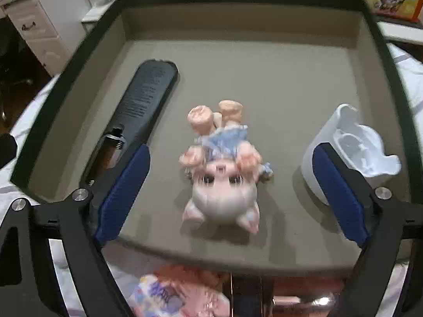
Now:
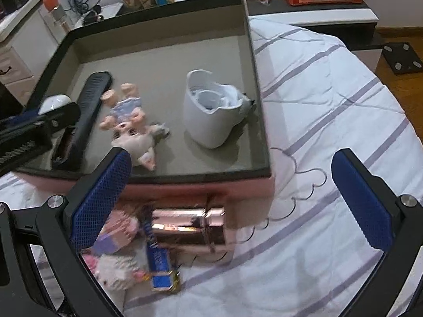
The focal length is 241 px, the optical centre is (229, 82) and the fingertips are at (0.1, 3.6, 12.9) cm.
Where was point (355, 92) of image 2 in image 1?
out of view
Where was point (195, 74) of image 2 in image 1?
[342, 112]
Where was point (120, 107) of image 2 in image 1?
[218, 137]
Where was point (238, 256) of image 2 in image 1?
out of view
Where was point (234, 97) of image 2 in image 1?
[378, 147]
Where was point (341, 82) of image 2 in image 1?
out of view
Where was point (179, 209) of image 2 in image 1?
[301, 297]
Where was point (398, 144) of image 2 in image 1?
out of view
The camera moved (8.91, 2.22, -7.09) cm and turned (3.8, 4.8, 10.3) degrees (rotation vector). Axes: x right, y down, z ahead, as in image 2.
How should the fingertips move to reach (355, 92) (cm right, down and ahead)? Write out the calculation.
Match in image 1: out of view, so can't triangulate
Depth by eye ≈ 23.1 cm
Right of the camera ≈ 13.4 cm
Down from the camera ≈ 1.0 cm
From the fingertips = (right, down, depth) − fingertips = (13.4, 1.0, 23.1) − (0.1, 3.6, 12.9) = (13.3, -2.6, 10.2) cm
Between the fingers? no
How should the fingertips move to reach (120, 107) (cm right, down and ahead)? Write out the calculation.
Match in image 1: (218, 137)
Lens distortion: too large to triangulate
Depth by eye ≈ 20.5 cm
Right of the camera ≈ -10.1 cm
Down from the camera ≈ 2.3 cm
From the fingertips = (right, down, depth) − fingertips = (-10.1, 2.3, 20.5) − (0.1, 3.6, 12.9) = (-10.2, -1.3, 7.6) cm
Between the fingers? no
